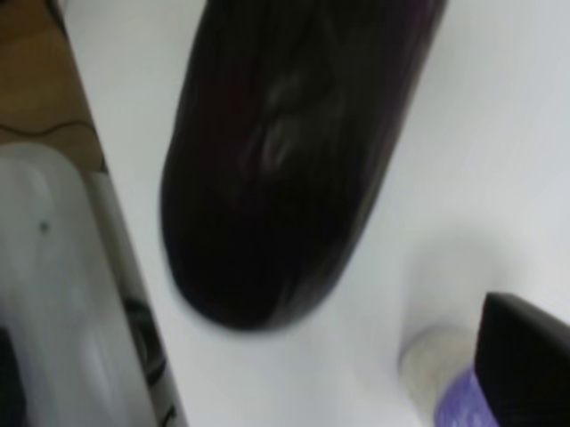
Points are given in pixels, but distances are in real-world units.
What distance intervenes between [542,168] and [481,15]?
0.107 meters

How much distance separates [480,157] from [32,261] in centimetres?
41.7

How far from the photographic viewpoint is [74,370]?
20.54 inches

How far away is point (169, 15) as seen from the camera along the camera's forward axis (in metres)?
0.361

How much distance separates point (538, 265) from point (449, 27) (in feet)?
0.542

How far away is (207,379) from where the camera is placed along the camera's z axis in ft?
1.169

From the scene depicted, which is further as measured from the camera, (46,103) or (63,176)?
(46,103)

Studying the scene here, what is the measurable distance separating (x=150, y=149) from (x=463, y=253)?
215mm

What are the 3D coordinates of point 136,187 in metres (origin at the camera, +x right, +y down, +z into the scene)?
(-0.101, -0.025, 0.359)

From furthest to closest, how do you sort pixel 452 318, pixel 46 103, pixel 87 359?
pixel 46 103 → pixel 87 359 → pixel 452 318

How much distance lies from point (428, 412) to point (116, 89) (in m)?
0.273

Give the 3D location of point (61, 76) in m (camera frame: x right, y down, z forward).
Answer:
(-0.475, -0.308, 1.147)

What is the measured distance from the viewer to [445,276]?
356 mm

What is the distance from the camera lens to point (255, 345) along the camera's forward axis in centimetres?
35.7

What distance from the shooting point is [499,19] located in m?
0.359

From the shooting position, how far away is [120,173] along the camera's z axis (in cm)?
35.9

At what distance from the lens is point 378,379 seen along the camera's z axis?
354 mm

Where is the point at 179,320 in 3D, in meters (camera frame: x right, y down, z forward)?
(-0.072, 0.063, 0.358)

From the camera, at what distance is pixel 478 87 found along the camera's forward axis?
358 millimetres

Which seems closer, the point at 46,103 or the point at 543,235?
the point at 543,235

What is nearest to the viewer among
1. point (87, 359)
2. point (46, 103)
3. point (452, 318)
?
point (452, 318)

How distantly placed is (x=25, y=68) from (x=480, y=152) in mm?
1083

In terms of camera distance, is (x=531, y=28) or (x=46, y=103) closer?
(x=531, y=28)
